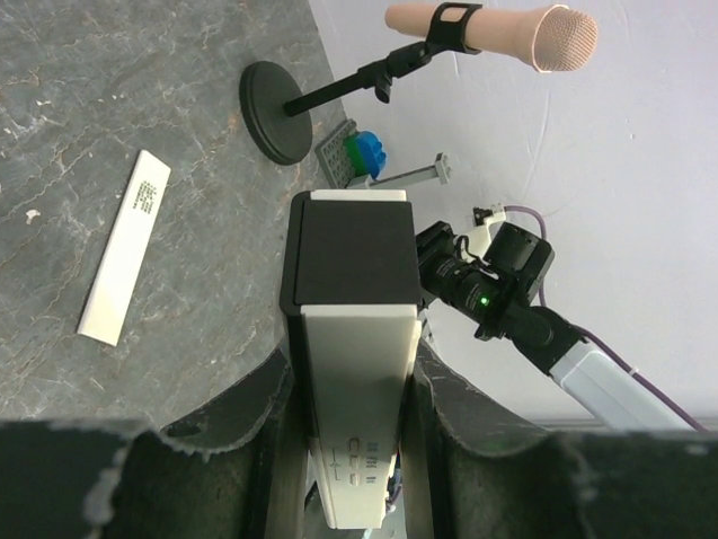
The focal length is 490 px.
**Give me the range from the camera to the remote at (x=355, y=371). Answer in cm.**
9.5 cm

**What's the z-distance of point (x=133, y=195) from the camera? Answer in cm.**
36.5 cm

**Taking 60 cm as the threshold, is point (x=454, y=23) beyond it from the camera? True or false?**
false

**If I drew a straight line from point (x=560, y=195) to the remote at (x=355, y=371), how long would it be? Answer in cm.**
69.0 cm

